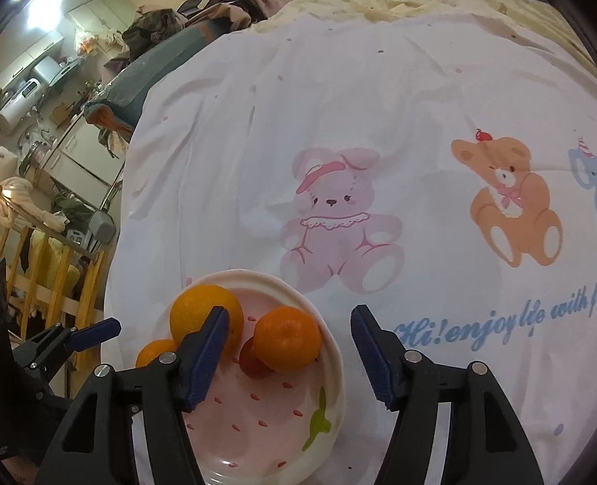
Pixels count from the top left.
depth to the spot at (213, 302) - 16.4 cm
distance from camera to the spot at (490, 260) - 13.1 cm
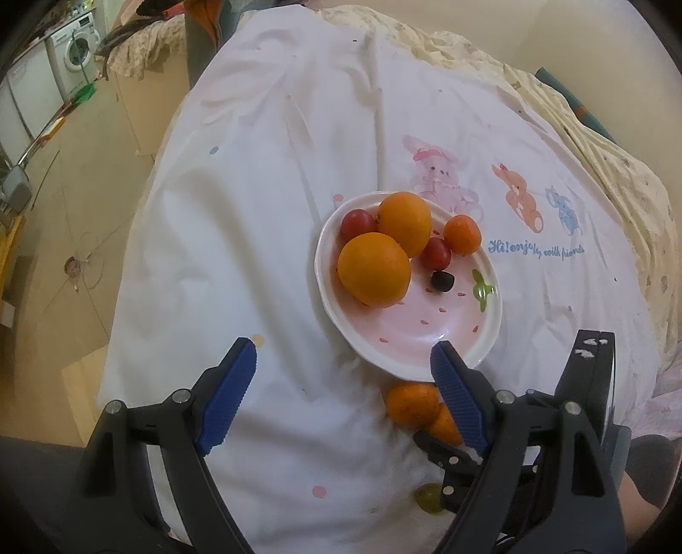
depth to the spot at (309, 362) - 18.9 cm
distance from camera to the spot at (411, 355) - 21.4 cm
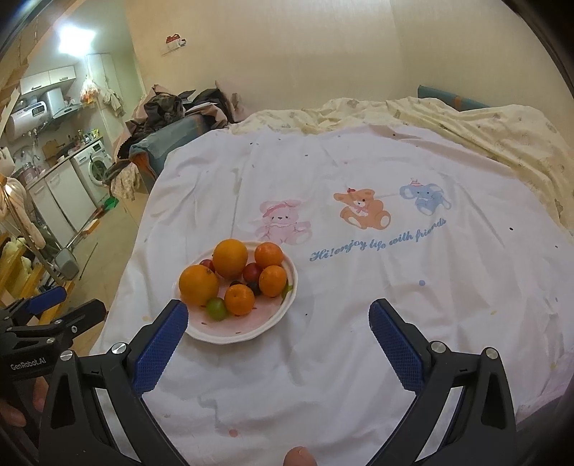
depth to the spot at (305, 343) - 24.8 cm
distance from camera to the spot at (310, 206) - 45.5 cm
